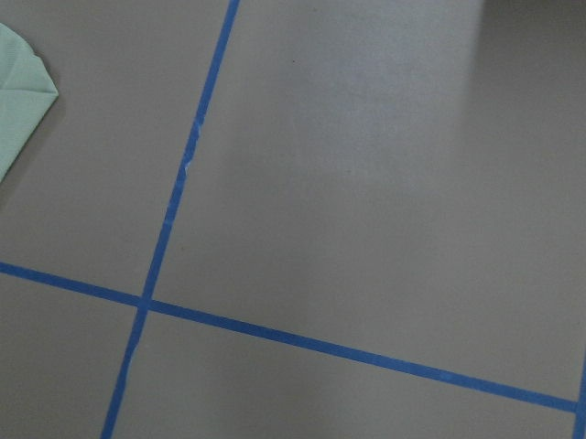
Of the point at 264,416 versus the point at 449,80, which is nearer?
the point at 264,416

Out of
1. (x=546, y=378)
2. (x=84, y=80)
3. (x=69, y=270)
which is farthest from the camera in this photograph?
(x=84, y=80)

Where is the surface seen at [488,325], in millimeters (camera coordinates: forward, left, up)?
(381, -175, -97)

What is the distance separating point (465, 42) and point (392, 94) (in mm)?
91

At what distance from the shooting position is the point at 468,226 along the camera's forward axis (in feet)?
1.29

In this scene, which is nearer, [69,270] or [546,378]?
[546,378]

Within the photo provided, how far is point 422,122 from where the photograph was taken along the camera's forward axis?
410 mm

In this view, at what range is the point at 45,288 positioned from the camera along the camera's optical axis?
39.9cm

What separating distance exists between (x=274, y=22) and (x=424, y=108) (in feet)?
0.57

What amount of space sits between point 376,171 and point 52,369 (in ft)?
1.16

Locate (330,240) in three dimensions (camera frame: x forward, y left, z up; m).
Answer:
(0.397, -0.034, -0.022)

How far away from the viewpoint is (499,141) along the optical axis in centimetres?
40.5

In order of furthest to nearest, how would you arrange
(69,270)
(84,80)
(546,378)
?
(84,80), (69,270), (546,378)

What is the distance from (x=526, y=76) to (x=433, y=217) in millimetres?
169

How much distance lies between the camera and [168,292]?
15.56 inches

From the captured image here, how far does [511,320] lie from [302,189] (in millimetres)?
224

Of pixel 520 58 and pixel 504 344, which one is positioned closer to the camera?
pixel 504 344

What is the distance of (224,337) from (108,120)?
24.3cm

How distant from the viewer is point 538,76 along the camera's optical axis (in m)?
0.41

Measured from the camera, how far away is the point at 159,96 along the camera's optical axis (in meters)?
0.42

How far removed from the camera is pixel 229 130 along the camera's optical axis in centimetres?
41.6

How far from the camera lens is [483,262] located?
38.9 centimetres

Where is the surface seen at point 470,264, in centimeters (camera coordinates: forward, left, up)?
(38.9, -16.2, -4.3)
